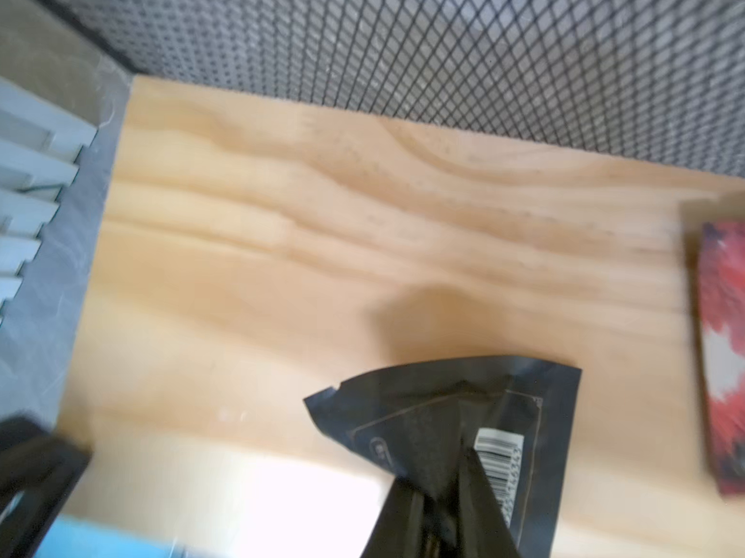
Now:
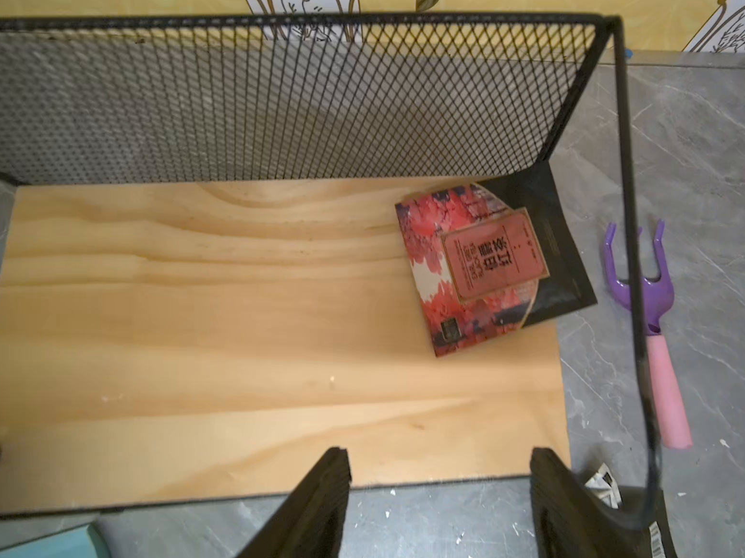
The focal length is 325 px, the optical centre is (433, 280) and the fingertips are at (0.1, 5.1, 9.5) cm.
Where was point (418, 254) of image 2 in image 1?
[717, 316]
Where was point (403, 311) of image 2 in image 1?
[669, 401]
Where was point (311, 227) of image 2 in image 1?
[542, 227]
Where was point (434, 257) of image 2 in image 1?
[743, 328]
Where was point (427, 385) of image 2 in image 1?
[691, 533]
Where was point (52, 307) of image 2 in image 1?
[169, 267]
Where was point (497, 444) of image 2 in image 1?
out of view
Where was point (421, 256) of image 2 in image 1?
[720, 321]
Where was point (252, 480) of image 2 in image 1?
out of view
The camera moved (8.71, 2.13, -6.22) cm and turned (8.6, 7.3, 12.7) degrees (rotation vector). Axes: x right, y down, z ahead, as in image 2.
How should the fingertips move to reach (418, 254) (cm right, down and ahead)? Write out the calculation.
Match in image 1: (717, 316)
Lens distortion: small
Corrected for the turn = (717, 316) rotated by (-8.6, -7.3, -12.7) degrees = (660, 306)
Parallax in x = 660 - 418 = 242 px
Pixels from centre = 660 - 433 = 227 px
Depth = (focal length * move right - pixels from centre * move ahead) / parallax = (325 * 8.71 - 227 * (-6.22)) / 242 = (2830.75 - (-1411.94)) / 242 = 4242.69 / 242 = 17.5 cm
Right of the camera = (x - centre x) * depth / focal length = (418 - 433) * 17.5 / 325 = -0.8 cm
Down from the camera = (y - centre y) * depth / focal length = (254 - 280) * 17.5 / 325 = -1.4 cm
From the fingertips = (right, down, depth) - fingertips = (-0.8, -1.4, 17.5) - (0.1, 5.1, 9.5) = (-0.9, -6.5, 8.0) cm
Is that point where the fingertips would close? no
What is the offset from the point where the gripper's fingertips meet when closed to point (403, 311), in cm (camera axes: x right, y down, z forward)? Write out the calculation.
Match in image 1: (669, 401)
Lens distortion: small
Corrected for the turn = (669, 401) rotated by (-8.6, -7.3, -12.7) degrees = (646, 396)
Parallax in x = 646 - 403 = 243 px
Pixels from centre = 646 - 433 = 213 px
Depth = (focal length * move right - pixels from centre * move ahead) / parallax = (325 * 8.71 - 213 * (-6.22)) / 243 = (2830.75 - (-1324.86)) / 243 = 4155.61 / 243 = 17.1 cm
Right of the camera = (x - centre x) * depth / focal length = (403 - 433) * 17.1 / 325 = -1.6 cm
Down from the camera = (y - centre y) * depth / focal length = (311 - 280) * 17.1 / 325 = 1.6 cm
From the fingertips = (right, down, depth) - fingertips = (-1.6, 1.6, 17.1) - (0.1, 5.1, 9.5) = (-1.7, -3.5, 7.6) cm
Is that point where the fingertips would close? no
